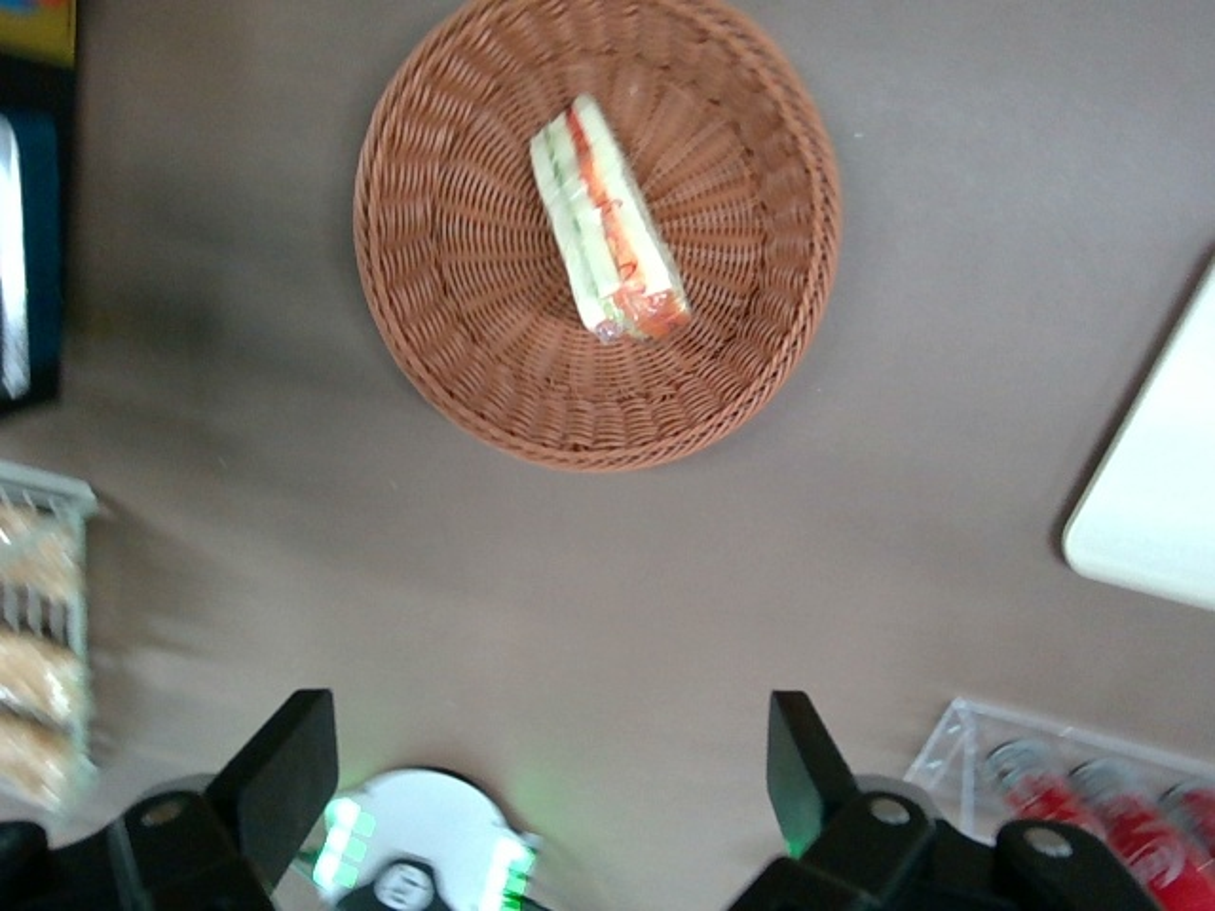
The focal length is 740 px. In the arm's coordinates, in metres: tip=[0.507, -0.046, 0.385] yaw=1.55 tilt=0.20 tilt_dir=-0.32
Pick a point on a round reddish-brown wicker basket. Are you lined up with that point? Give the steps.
Round reddish-brown wicker basket: pixel (439, 361)
Going straight down, the gripper lands at: (623, 351)
Error right in the image ≈ -0.123 m
Error up in the image ≈ -0.002 m
Image right, in the arm's axes = (cos(yaw), sin(yaw)) = (cos(1.55), sin(1.55)) = (0.021, 1.000)
Image up, in the arm's axes = (-sin(yaw), cos(yaw)) = (-1.000, 0.021)
Move = error right × image right + error up × image up = -0.123 × (0.021, 1.000) + (-0.002) × (-1.000, 0.021) = (-0.001, -0.123) m
Target = tip + move = (0.507, -0.046) + (-0.001, -0.123) = (0.506, -0.169) m
Length of the move = √((-0.001)² + (-0.123)²) = 0.123 m
Lined up (within 0.02 m)? 0.123 ≥ 0.02, so no
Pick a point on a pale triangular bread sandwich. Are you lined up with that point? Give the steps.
Pale triangular bread sandwich: pixel (604, 249)
Going straight down, the gripper lands at: (623, 351)
Error right in the image ≈ -0.007 m
Error up in the image ≈ 0.076 m
Image right, in the arm's axes = (cos(yaw), sin(yaw)) = (cos(1.55), sin(1.55)) = (0.021, 1.000)
Image up, in the arm's axes = (-sin(yaw), cos(yaw)) = (-1.000, 0.021)
Move = error right × image right + error up × image up = -0.007 × (0.021, 1.000) + 0.076 × (-1.000, 0.021) = (-0.076, -0.005) m
Target = tip + move = (0.507, -0.046) + (-0.076, -0.005) = (0.431, -0.051) m
Length of the move = √((-0.076)² + (-0.005)²) = 0.076 m
Lined up (within 0.02 m)? 0.076 ≥ 0.02, so no
